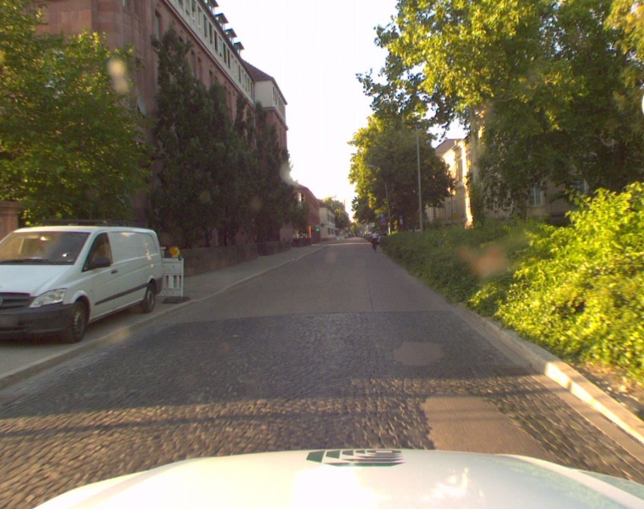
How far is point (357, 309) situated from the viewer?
41.4 ft

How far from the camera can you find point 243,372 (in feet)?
23.9

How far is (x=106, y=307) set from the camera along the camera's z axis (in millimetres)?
10510

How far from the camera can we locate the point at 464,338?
29.0 ft

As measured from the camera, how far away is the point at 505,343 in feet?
26.4

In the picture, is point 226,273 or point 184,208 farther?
point 226,273

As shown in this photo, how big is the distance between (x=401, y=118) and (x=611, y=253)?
1537 cm

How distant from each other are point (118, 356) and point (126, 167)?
7619 millimetres

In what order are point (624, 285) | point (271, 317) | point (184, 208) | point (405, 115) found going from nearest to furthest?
point (624, 285), point (271, 317), point (405, 115), point (184, 208)

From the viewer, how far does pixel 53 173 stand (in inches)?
466

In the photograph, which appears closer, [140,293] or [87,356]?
[87,356]

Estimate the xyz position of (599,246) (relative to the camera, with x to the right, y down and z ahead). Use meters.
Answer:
(4.02, -0.12, 8.19)

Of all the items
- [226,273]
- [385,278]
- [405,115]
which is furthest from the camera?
[226,273]

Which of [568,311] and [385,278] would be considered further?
[385,278]

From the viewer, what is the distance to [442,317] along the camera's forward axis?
36.0 feet

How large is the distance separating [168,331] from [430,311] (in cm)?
522

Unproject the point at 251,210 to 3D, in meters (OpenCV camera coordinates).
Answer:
(-4.61, -2.92, 38.29)

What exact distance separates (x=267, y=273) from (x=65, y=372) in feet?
64.8

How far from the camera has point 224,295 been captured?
1840 cm

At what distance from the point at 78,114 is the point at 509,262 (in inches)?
421

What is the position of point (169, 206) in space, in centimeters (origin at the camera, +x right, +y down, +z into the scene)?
(-667, -213, 2570)

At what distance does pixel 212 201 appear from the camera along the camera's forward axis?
88.7 ft

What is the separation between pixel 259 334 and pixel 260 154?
133 ft
